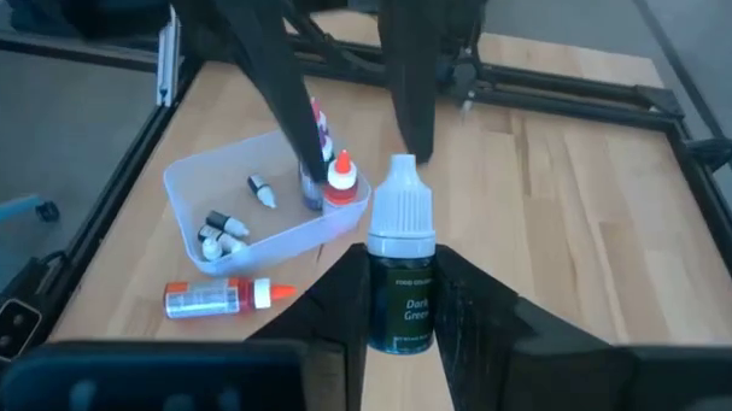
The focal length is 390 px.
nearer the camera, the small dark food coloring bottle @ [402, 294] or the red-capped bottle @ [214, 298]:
small dark food coloring bottle
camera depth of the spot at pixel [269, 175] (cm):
48.3
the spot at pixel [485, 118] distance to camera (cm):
58.5
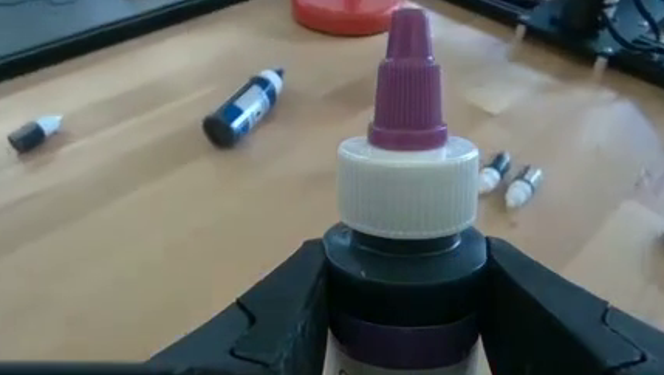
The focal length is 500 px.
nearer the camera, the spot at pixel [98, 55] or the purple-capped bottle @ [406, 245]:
purple-capped bottle @ [406, 245]
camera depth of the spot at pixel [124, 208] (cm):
39.6
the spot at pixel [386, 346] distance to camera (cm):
9.0
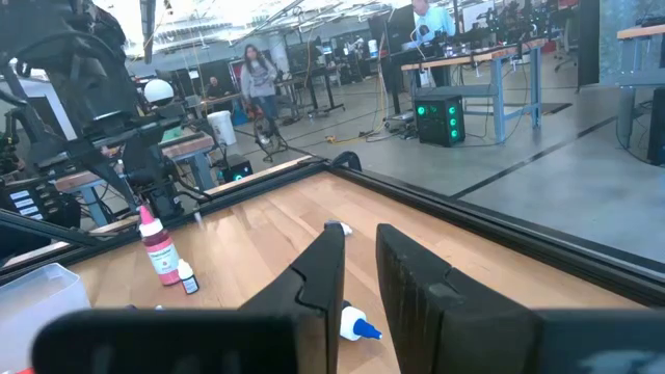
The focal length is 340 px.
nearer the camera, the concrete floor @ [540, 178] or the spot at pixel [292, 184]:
spot at pixel [292, 184]
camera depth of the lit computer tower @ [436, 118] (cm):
338.5
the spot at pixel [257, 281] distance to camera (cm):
44.6
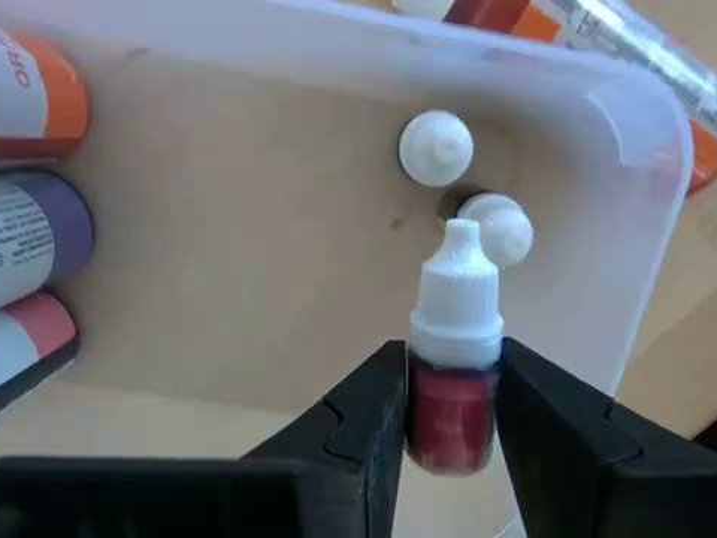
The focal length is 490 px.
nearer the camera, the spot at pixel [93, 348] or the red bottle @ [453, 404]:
red bottle @ [453, 404]
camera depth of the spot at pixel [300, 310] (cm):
16.4
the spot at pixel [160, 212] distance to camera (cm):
15.5
